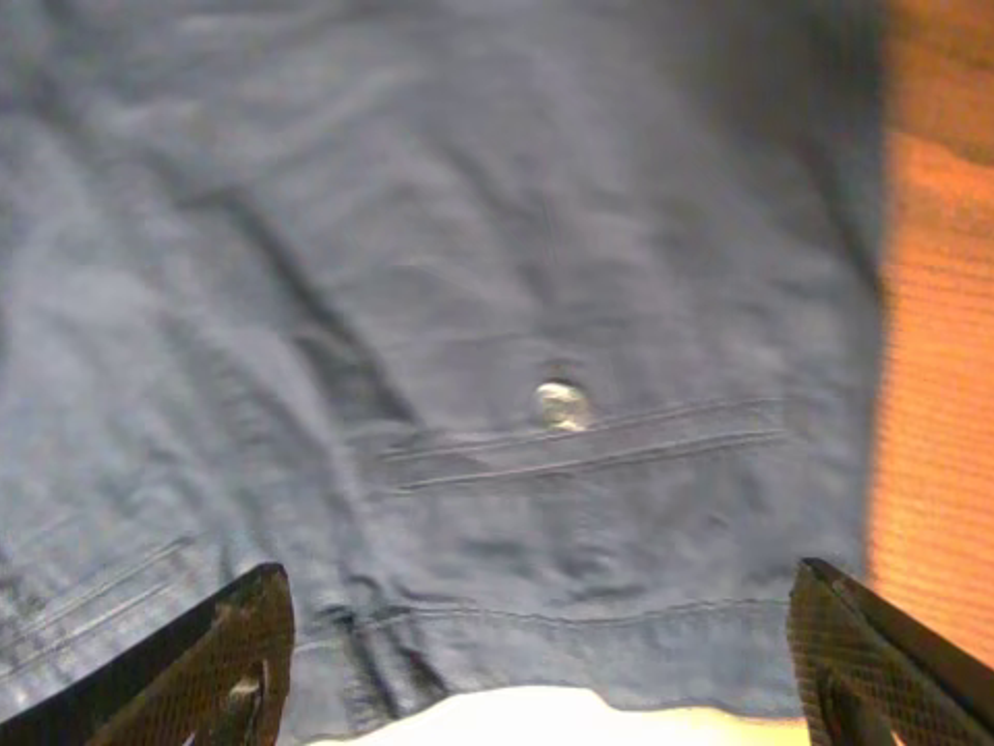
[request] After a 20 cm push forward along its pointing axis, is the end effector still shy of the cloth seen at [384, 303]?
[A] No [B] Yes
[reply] [A]
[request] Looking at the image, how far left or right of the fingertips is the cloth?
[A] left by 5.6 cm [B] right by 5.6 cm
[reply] [A]
